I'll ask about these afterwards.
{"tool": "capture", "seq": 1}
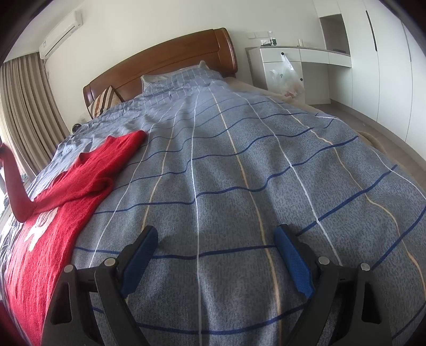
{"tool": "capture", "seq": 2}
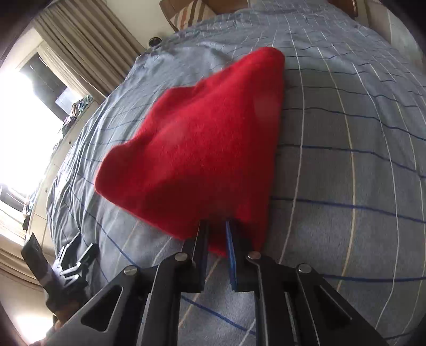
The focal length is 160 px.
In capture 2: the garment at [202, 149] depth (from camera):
0.125 m
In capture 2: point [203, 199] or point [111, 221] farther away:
point [111, 221]
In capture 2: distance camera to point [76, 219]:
0.250 m
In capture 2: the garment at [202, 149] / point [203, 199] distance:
0.038 m
